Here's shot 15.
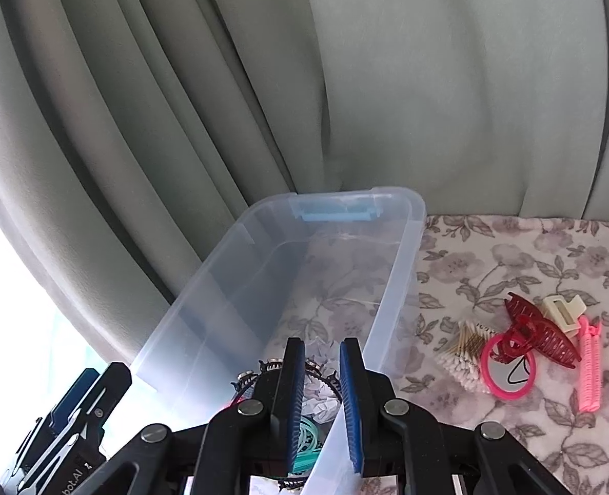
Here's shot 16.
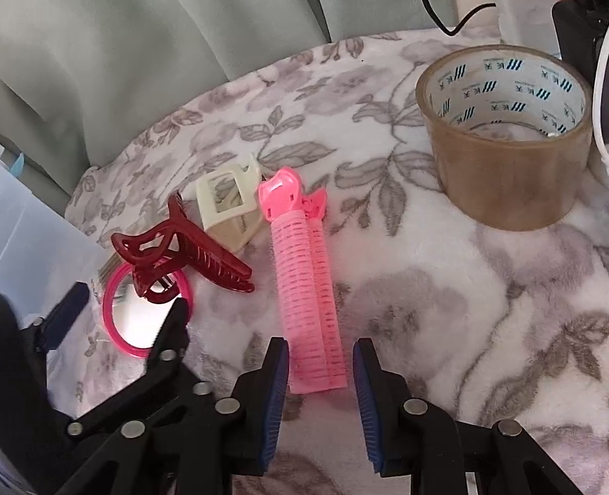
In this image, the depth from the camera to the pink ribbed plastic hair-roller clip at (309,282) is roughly 5.1 inches.
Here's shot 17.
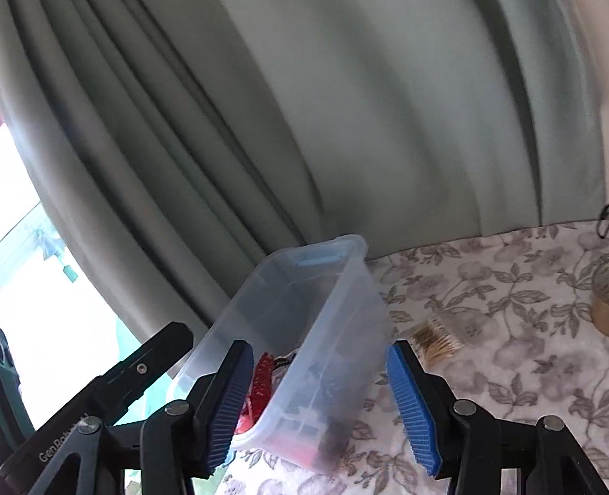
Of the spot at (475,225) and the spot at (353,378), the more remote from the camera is the spot at (475,225).
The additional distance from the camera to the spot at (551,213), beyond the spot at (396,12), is 3.6 inches.
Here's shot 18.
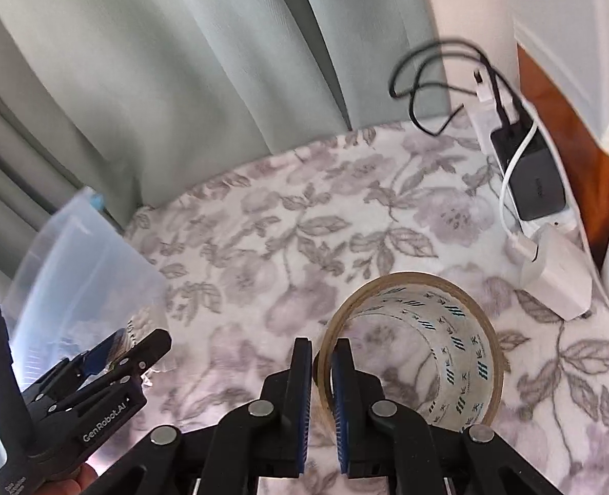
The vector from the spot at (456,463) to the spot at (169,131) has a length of 17.9 inches.
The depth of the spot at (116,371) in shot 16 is 7.6 inches.
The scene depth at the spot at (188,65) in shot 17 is 18.7 inches.
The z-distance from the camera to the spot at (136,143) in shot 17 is 17.1 inches.
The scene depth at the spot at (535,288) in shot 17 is 14.0 inches.
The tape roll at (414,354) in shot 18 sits 7.9 inches from the camera.
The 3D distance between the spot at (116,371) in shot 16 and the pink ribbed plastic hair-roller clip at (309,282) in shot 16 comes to 6.9 inches.
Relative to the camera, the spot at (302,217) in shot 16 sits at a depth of 5.7 inches.
